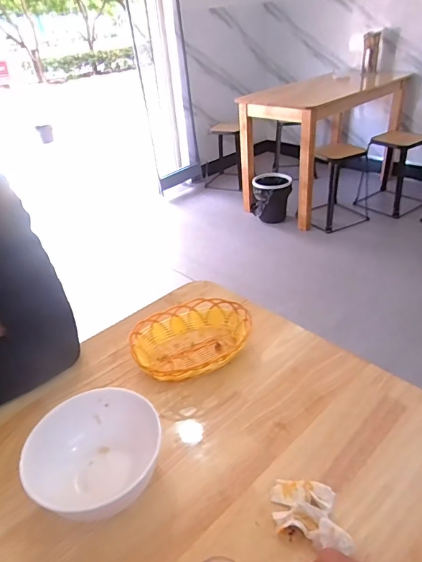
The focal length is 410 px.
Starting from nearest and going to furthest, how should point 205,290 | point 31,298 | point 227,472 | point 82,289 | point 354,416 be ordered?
point 227,472, point 354,416, point 31,298, point 205,290, point 82,289

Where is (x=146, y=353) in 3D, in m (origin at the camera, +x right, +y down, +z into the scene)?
(-0.099, 0.112, 0.640)

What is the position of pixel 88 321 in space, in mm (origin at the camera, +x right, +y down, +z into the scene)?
(-585, 194, 1979)

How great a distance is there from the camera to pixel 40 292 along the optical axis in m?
0.637

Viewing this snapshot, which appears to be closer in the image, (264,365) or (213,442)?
(213,442)

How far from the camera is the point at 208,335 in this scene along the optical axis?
67.9 cm

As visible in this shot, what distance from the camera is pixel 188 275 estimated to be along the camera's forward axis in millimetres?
2364

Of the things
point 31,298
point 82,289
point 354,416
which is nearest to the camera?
point 354,416

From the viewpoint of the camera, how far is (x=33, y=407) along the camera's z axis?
0.590m

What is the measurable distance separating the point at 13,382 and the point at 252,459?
0.362 metres

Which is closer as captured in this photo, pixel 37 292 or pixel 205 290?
pixel 37 292

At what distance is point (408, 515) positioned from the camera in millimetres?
440

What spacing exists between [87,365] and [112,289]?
5.382 feet

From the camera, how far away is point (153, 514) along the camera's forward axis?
0.456 metres

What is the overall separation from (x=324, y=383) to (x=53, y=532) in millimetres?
387

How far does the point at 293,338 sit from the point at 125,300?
63.58 inches

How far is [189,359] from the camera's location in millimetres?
628

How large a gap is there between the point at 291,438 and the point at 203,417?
0.393 feet

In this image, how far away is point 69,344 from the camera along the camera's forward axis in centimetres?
66.2

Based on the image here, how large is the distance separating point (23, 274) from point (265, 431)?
0.414 meters

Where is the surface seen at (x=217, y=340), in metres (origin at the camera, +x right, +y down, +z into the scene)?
(0.011, 0.096, 0.662)

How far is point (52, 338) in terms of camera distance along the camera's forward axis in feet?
2.110

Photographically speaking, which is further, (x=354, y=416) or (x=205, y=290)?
(x=205, y=290)
